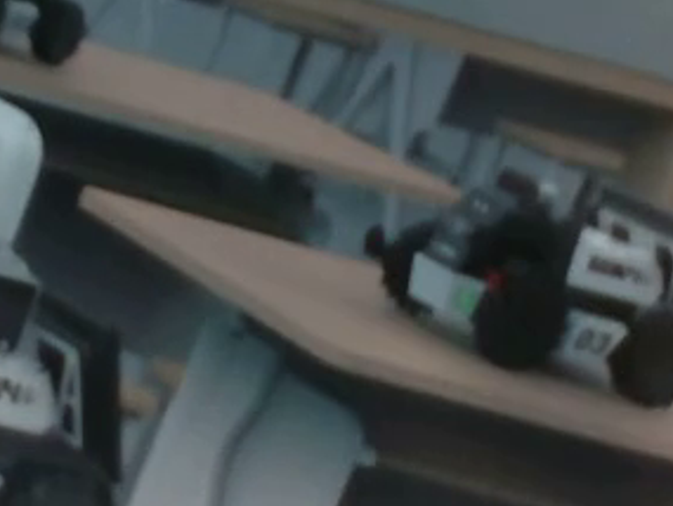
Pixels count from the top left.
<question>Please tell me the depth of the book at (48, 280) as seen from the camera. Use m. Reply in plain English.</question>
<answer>Around 0.184 m.</answer>
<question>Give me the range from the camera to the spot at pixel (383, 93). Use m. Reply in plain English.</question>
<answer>0.179 m or so.</answer>
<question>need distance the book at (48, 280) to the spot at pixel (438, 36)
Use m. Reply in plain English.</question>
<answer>Around 0.057 m, point to point.</answer>
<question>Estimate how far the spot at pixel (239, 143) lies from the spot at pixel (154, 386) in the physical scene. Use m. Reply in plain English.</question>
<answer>About 0.032 m.</answer>
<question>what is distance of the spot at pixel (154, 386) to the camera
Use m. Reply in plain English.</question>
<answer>It's roughly 0.180 m from the lens.</answer>
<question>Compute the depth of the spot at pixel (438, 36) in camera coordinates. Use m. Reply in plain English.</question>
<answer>0.178 m or so.</answer>
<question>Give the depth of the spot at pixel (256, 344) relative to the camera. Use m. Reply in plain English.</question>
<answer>About 0.178 m from the camera.</answer>
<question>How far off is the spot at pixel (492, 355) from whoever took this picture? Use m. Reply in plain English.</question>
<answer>Approximately 0.172 m.</answer>
